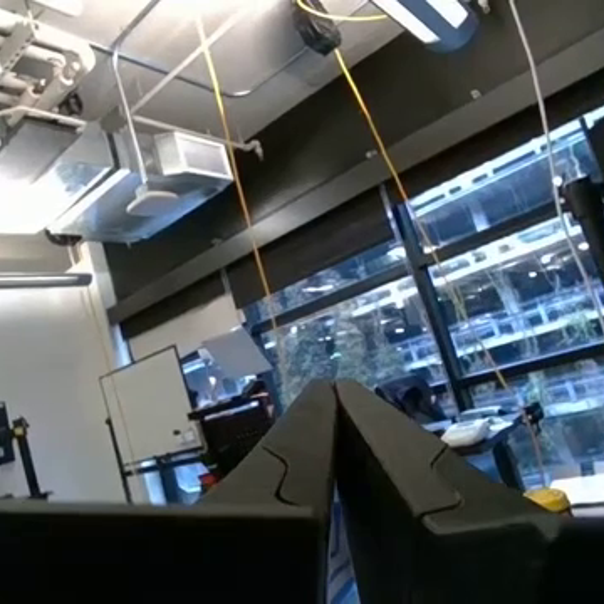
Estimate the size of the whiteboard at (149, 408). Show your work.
True size ≈ 77.3 cm
Opposite edges: (137, 361), (161, 454)
Apparent size = √((161 - 137)² + (454 - 361)²) = 96 px
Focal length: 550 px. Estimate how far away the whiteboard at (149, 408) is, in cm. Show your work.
Depth = focal length × true size / apparent size = 550 × 77.3 / 96 = 442.9 cm
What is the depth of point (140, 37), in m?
2.838
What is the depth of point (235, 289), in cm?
427.2
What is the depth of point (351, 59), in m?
3.411
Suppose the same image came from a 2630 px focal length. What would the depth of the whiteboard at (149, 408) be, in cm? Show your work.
Depth = focal length × true size / apparent size = 2630 × 77.3 / 96 = 2117.7 cm
